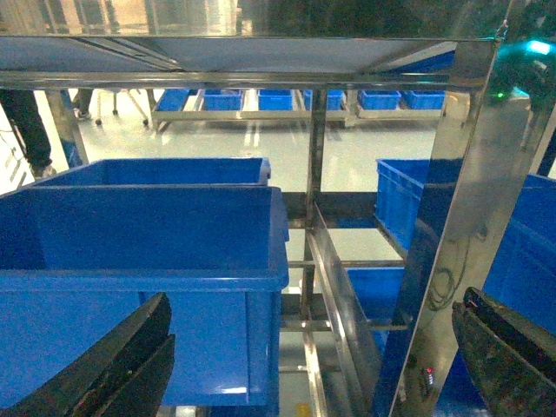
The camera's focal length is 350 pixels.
Question: Is the camera more than 4 cm away from the point at [526, 360]? (Y/N)
Answer: Y.

Question: Could you check if the point at [70, 303] is closer to the camera than 20 cm? (Y/N)
Answer: N.

Question: Figure out the depth difference between the point at [275, 358] and the closer point at [486, 119]
No need to be exact.
Answer: Roughly 22 cm.

